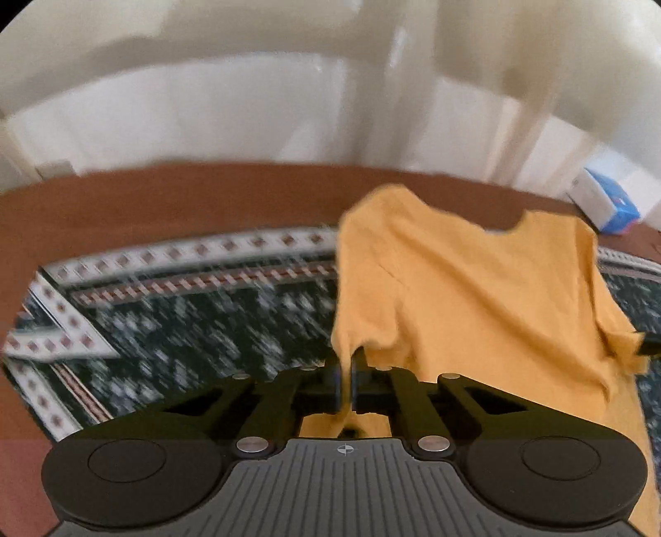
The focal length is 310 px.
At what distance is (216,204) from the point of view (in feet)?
0.799

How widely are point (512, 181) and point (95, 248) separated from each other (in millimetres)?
469

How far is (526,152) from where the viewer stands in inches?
12.11

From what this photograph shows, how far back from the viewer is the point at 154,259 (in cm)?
20.1

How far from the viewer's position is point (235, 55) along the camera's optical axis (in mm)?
191

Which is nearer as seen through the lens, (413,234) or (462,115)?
(413,234)

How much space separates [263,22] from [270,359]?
24.8 centimetres

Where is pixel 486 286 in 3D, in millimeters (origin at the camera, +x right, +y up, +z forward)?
(104, -4, 206)

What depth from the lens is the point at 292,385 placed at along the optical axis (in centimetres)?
8.8

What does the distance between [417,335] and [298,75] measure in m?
0.227

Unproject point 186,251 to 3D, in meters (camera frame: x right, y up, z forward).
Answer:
(-0.115, 0.022, 0.209)

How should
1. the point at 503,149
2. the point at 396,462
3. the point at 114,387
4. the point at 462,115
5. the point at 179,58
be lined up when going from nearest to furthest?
the point at 396,462 → the point at 114,387 → the point at 179,58 → the point at 462,115 → the point at 503,149

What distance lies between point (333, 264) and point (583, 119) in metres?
0.373

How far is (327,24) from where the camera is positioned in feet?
0.591

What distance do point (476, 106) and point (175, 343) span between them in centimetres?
34.1

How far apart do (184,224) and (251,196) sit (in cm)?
6.5

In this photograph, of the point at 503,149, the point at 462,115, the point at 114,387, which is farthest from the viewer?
the point at 503,149

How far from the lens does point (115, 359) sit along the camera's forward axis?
0.158m

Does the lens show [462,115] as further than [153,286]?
Yes

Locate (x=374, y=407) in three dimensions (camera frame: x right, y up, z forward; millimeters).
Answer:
(11, -41, 94)

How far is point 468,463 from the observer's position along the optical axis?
51 mm

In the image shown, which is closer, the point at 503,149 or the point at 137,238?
the point at 137,238

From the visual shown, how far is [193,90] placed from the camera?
0.212 metres
